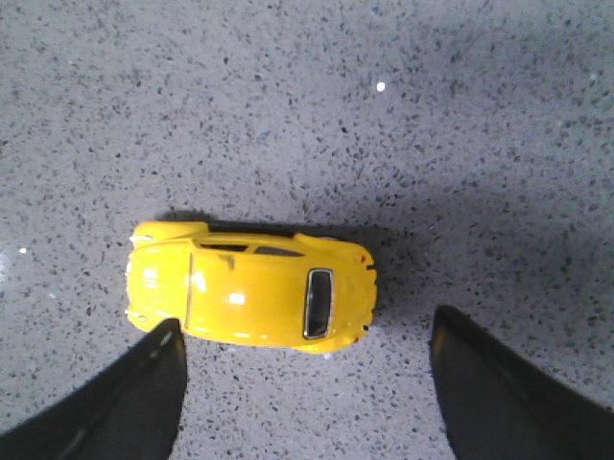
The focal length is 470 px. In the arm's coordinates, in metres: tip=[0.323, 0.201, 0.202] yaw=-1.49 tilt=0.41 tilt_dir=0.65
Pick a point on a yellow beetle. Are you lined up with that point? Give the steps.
Yellow beetle: pixel (299, 291)
Spot straight below the gripper: (353, 299)
Offset right in the picture: about -0.018 m
Offset up in the picture: about 0.004 m
Picture right, in the arm's axes = (cos(yaw), sin(yaw)) = (cos(-1.49), sin(-1.49)) = (0.081, -0.997)
Picture up, in the arm's axes = (-sin(yaw), cos(yaw)) = (0.997, 0.081)
Move = offset right * picture right + offset up * picture up = -0.018 * (0.081, -0.997) + 0.004 * (0.997, 0.081) = (0.003, 0.018) m
New position = tip + move = (0.323, 0.201) + (0.003, 0.018) = (0.326, 0.219) m
Distance to move = sqrt(0.003^2 + 0.018^2) = 0.018 m
Lined up (within 0.02 m)? 0.018 < 0.02, so yes
